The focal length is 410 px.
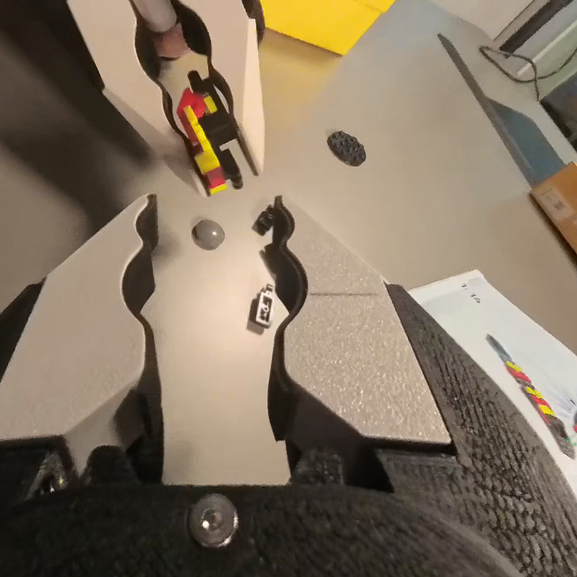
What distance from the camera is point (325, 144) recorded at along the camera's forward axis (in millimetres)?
303

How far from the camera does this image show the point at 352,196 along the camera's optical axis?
288 mm

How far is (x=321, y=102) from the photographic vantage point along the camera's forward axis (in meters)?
0.331

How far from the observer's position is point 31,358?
71 mm

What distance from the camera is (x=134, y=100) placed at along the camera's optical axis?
0.158 metres

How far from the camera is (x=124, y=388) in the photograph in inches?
2.71

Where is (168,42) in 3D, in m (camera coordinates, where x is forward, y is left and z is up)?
(0.210, 0.069, 0.141)

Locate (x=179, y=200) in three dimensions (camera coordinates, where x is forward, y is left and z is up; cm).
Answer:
(20.3, 5.8, 4.6)

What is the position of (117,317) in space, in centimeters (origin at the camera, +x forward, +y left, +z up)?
(8.1, 3.6, -0.6)

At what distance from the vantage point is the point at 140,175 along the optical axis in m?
0.197

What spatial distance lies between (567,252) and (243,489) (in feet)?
1.470

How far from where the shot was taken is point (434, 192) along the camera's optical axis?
0.353m

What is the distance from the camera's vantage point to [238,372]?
17.9cm
